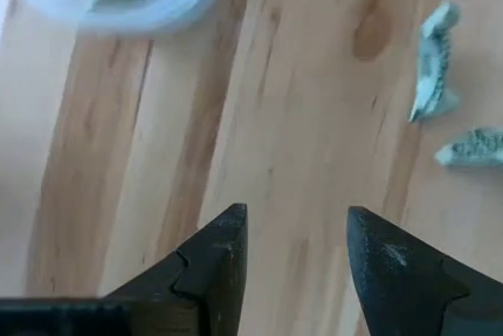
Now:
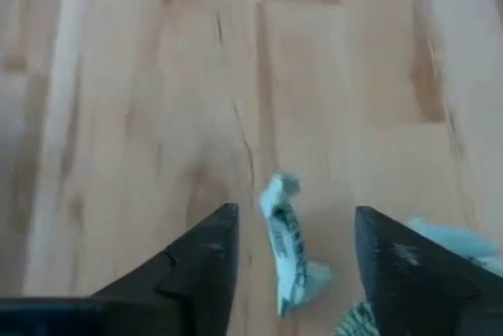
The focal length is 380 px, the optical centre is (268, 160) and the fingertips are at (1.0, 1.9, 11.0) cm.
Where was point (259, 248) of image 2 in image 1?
[406, 68]
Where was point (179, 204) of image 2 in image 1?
[349, 28]
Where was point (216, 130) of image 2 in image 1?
out of view
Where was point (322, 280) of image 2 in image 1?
[453, 102]
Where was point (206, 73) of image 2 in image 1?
out of view
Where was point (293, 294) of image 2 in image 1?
[426, 105]
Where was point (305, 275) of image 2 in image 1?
[441, 92]
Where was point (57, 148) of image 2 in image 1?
out of view
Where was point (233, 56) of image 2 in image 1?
out of view
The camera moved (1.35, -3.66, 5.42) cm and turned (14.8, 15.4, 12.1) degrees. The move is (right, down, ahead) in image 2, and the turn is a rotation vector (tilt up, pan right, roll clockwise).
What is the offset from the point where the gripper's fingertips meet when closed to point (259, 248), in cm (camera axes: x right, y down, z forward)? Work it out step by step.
Same point in image 1: (406, 68)
Lens distortion: small
With the camera's turn undone = (406, 68) rotated by (-14.8, -15.4, -12.1) degrees = (286, 156)
Shift in y = 156 - 248 = -92 px
Pixels from centre = 156 - 160 = -4 px
Depth = (focal length · move down - pixels from centre · move ahead) / shift = (380 · (-3.66) - (-4) · 5.42) / (-92) = (-1390.8 - (-21.68)) / (-92) = -1369.12 / (-92) = 14.9 cm
Right of the camera = (x - centre x) · depth / focal length = (259 - 268) · 14.9 / 380 = -0.4 cm
Down from the camera = (y - centre y) · depth / focal length = (248 - 160) · 14.9 / 380 = 3.5 cm
From the fingertips = (right, down, depth) - fingertips = (-0.4, 3.5, 14.9) - (1.0, 1.9, 11.0) = (-1.4, 1.6, 3.9) cm
If I closed now, would that point be between the fingertips? no
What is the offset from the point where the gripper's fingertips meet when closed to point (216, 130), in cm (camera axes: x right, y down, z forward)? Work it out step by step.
Same point in image 1: out of view, so can't triangulate
Depth ≈ 16.1 cm
Right of the camera = (x - centre x) · depth / focal length = (216 - 268) · 16.1 / 380 = -2.2 cm
Down from the camera = (y - centre y) · depth / focal length = (130 - 160) · 16.1 / 380 = -1.3 cm
From the fingertips = (right, down, depth) - fingertips = (-2.2, -1.3, 16.1) - (1.0, 1.9, 11.0) = (-3.2, -3.2, 5.1) cm
If I closed now, would that point be between the fingertips? no
